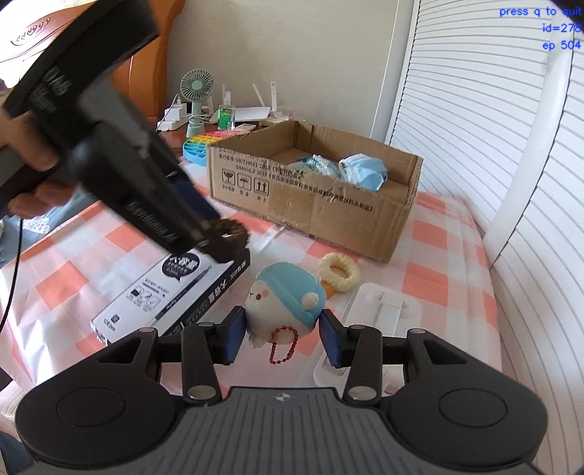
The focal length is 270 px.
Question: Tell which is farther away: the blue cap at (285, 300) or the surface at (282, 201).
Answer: surface at (282, 201)

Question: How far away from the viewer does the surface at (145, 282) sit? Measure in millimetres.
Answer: 216

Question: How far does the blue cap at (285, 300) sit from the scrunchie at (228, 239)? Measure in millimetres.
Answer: 96

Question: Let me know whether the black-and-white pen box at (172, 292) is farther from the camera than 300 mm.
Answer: no

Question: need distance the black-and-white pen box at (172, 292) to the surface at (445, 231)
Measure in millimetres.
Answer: 384

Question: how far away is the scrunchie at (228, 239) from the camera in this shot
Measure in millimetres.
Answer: 207

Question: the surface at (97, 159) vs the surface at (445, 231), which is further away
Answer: surface at (445, 231)

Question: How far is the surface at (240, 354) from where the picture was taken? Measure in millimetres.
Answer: 198

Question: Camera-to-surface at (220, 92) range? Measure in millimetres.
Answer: 915

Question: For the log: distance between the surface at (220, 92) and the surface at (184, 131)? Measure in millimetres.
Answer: 278

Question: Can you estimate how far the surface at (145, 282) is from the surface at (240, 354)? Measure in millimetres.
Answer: 104

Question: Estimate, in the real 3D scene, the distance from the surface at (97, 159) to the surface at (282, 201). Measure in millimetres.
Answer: 232

